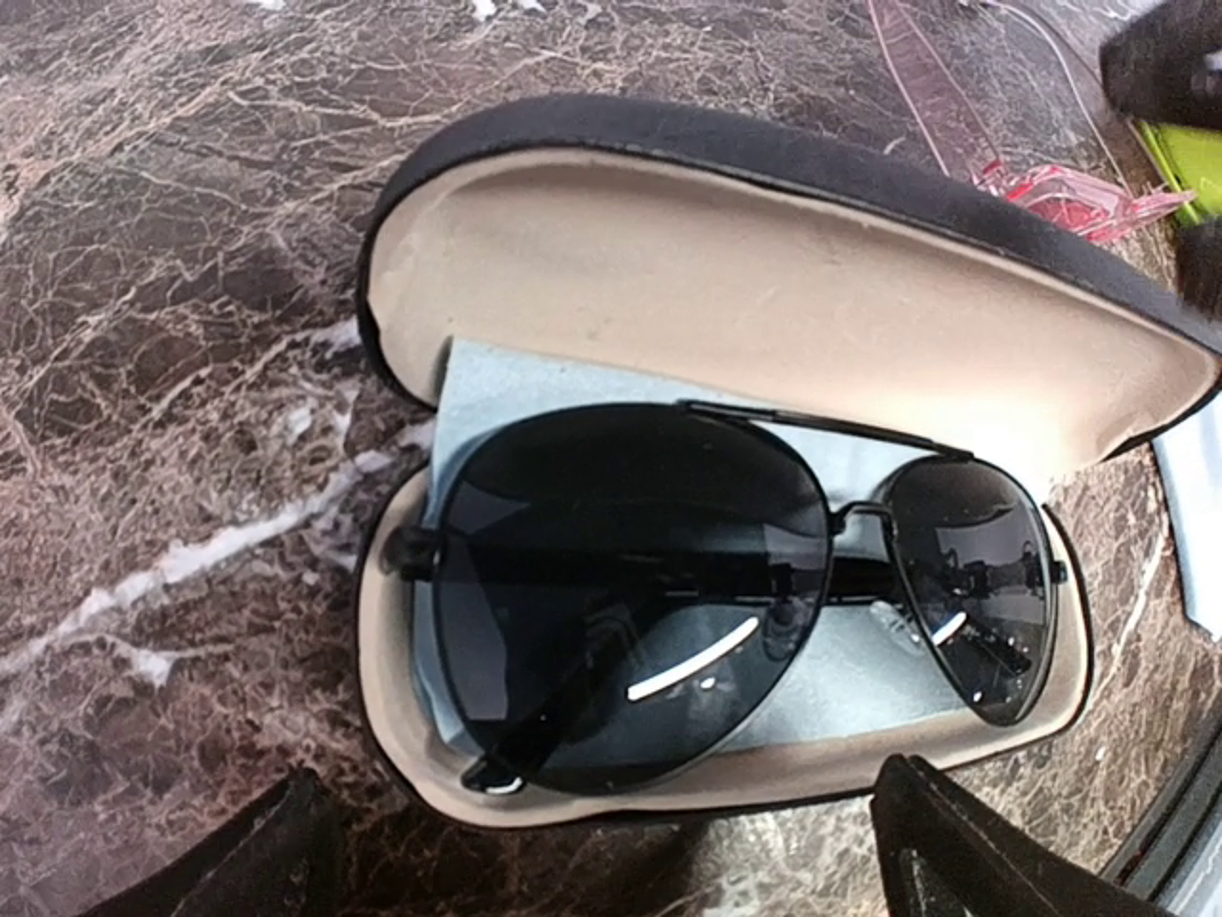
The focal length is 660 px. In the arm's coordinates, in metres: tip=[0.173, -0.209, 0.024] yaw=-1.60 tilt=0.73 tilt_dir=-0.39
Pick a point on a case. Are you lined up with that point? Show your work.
Case: at (778, 266)
Spot straight below the gripper: (610, 808)
Error right in the picture ≈ 0.011 m
Error up in the picture ≈ 0.072 m
Picture right, in the arm's axes = (cos(yaw), sin(yaw)) = (cos(-1.60), sin(-1.60)) = (-0.029, -1.000)
Picture up, in the arm's axes = (-sin(yaw), cos(yaw)) = (1.000, -0.029)
Move = error right * picture right + error up * picture up = 0.011 * (-0.029, -1.000) + 0.072 * (1.000, -0.029) = (0.072, -0.013) m
New position = tip + move = (0.173, -0.209) + (0.072, -0.013) = (0.245, -0.222) m
Length of the move = sqrt(0.072^2 + (-0.013)^2) = 0.073 m
Lined up (within 0.02 m)? 0.073 >= 0.02, so no
